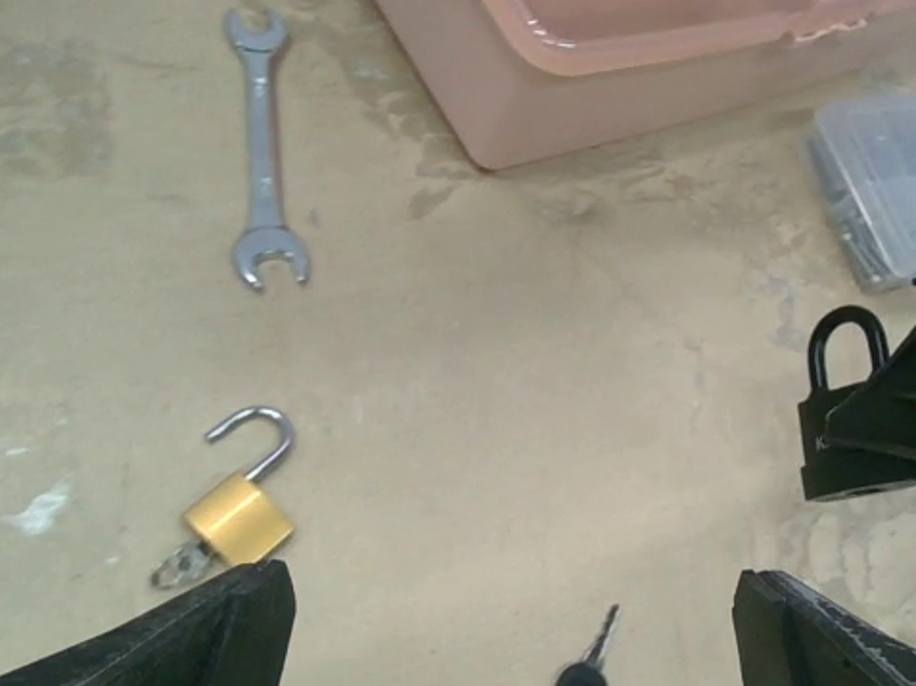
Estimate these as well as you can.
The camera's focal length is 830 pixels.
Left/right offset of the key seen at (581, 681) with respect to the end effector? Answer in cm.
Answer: 2.1 centimeters to the right.
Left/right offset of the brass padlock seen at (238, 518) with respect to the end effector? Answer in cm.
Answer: 12.8 centimeters to the left.
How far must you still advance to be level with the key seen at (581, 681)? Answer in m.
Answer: About 0.100 meters.
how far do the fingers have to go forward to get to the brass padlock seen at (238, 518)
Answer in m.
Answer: About 0.133 meters.
